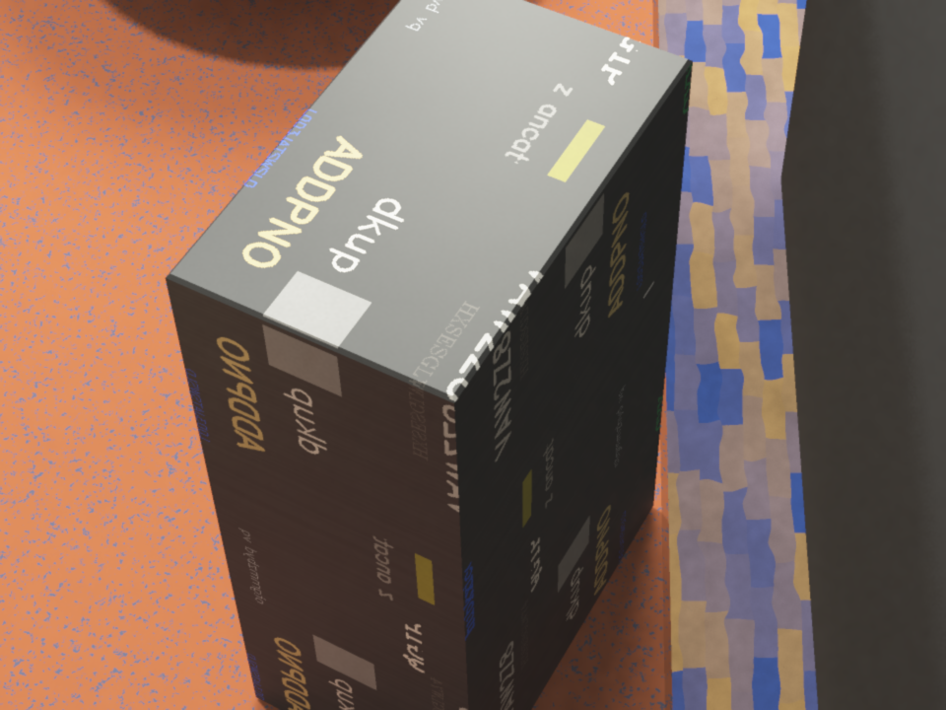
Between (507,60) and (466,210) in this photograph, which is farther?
(507,60)

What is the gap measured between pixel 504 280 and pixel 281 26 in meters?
0.301

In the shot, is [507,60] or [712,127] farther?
[712,127]

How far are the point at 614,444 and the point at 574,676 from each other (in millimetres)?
68

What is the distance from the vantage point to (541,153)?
387 mm

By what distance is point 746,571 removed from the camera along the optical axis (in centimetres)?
144.1

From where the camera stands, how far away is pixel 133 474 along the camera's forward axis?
1.765ft

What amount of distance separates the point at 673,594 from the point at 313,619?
100.7cm

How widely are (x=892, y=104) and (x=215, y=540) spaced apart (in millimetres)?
687

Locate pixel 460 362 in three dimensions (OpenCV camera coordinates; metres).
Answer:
(-0.002, 0.001, 0.356)

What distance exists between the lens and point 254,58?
0.637 m

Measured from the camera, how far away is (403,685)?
44.6 centimetres

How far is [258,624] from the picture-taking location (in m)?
0.462

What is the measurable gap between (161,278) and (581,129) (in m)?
0.221

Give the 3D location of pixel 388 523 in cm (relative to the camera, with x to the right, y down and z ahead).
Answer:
(-1.7, 3.3, 39.5)

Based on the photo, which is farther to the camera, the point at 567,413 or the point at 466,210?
the point at 567,413

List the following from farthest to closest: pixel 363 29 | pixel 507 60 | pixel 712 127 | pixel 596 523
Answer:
pixel 712 127 > pixel 363 29 > pixel 596 523 > pixel 507 60

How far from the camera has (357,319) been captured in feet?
1.188

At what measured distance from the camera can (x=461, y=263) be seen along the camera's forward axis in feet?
1.214

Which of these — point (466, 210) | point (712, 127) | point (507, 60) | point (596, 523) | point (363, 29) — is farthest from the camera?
point (712, 127)

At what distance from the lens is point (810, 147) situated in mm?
1480

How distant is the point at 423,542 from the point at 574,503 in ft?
0.220

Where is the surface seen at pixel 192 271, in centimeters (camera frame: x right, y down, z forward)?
(-5.2, -1.5, 37.0)
